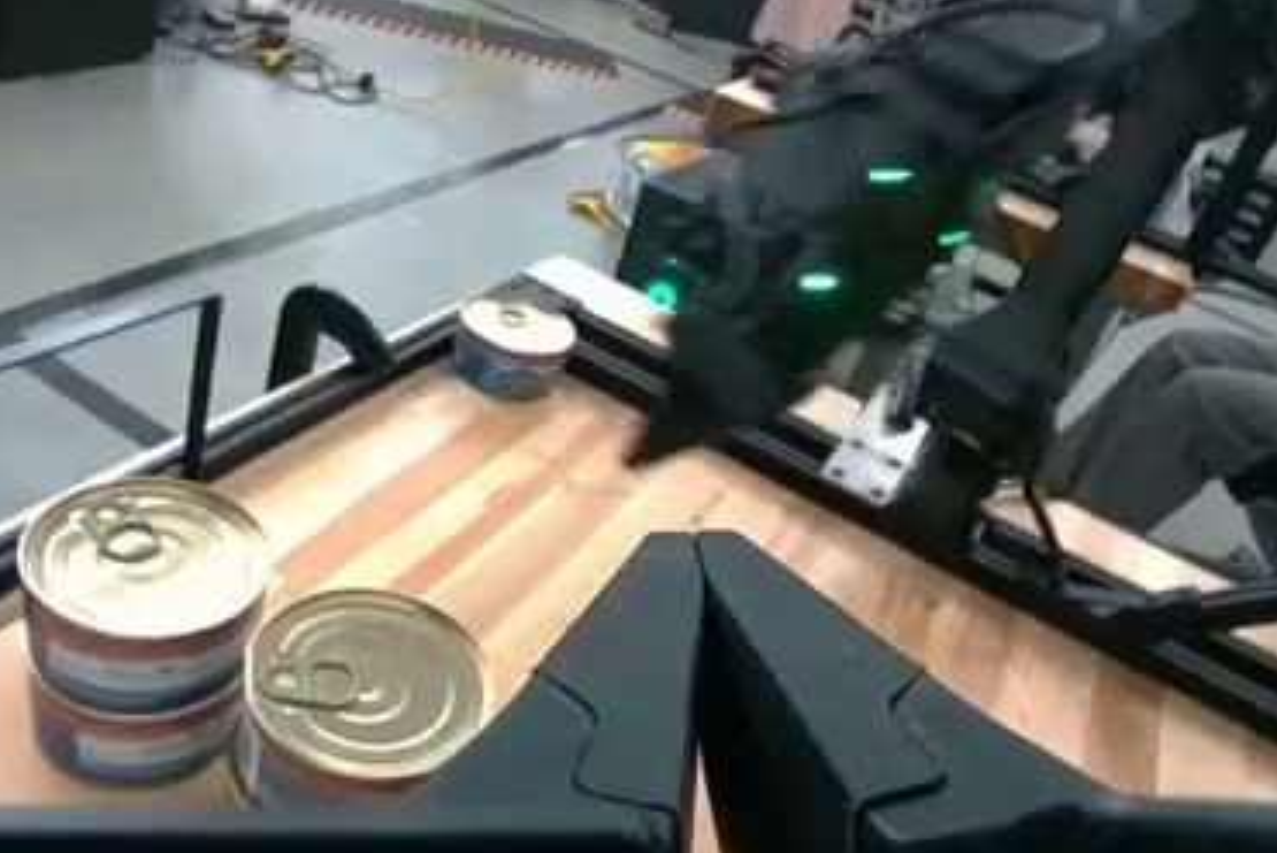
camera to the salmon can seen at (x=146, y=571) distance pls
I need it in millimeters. 410 mm
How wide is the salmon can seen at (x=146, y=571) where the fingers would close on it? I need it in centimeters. 7.9 cm
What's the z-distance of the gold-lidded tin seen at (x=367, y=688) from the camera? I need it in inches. 15.2 in
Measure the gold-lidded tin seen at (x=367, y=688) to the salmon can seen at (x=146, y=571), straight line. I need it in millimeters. 96 mm
